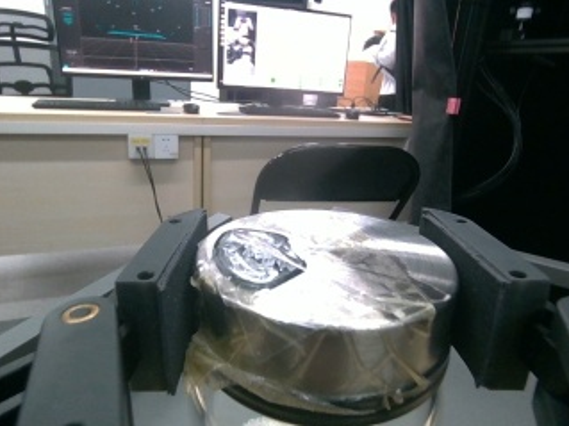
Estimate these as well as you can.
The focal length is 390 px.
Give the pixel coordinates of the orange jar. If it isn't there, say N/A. N/A
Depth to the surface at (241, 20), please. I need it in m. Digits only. 1.63
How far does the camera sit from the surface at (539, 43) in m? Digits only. 1.18
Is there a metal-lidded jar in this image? Yes
